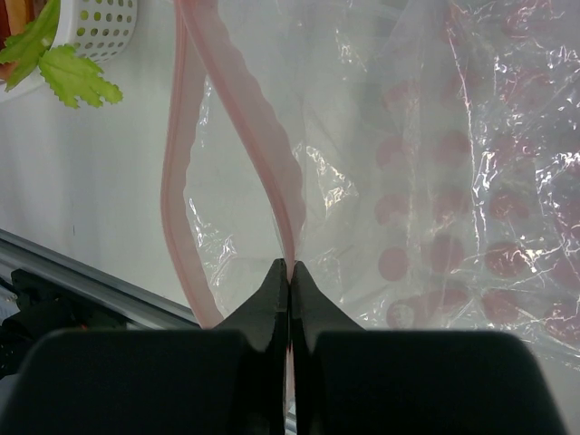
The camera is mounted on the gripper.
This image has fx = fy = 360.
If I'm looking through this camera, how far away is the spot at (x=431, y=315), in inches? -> roughly 11.4in
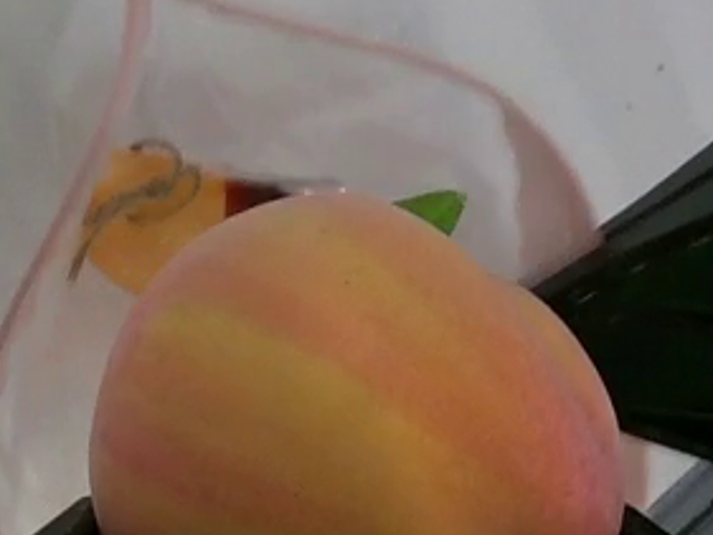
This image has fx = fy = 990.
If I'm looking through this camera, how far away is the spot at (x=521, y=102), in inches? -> roughly 19.6in
